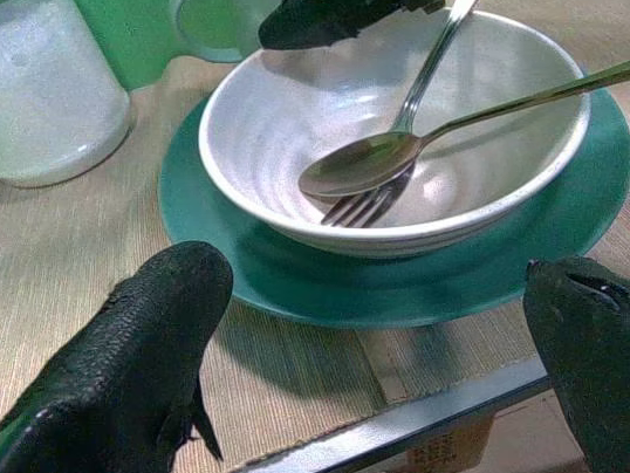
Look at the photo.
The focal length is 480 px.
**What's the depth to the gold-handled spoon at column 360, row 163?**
0.220m.

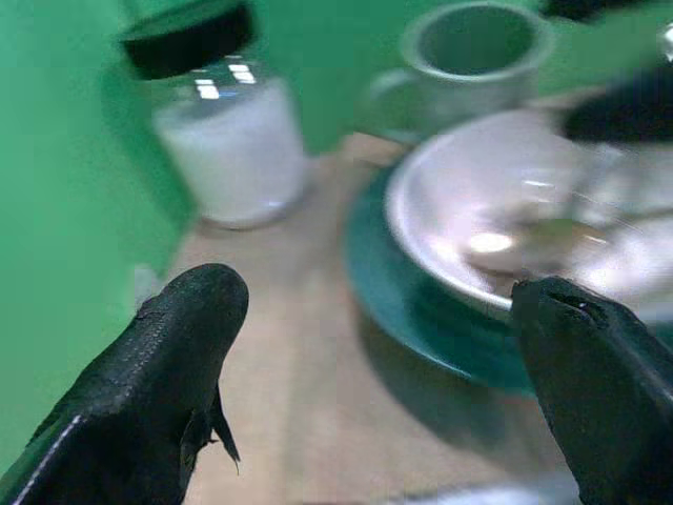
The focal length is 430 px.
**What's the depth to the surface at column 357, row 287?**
0.228m.

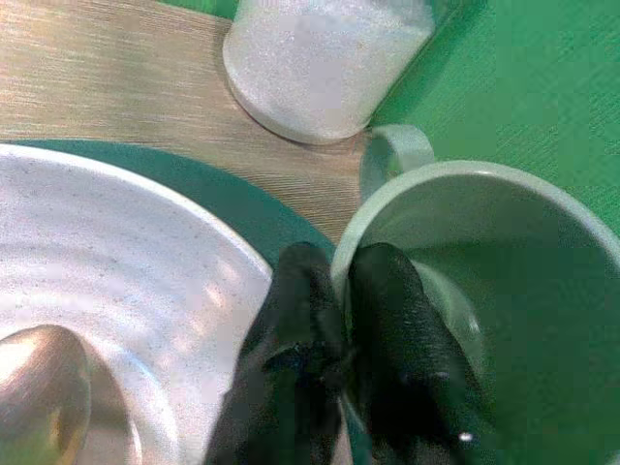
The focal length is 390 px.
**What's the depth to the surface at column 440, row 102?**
0.219m.

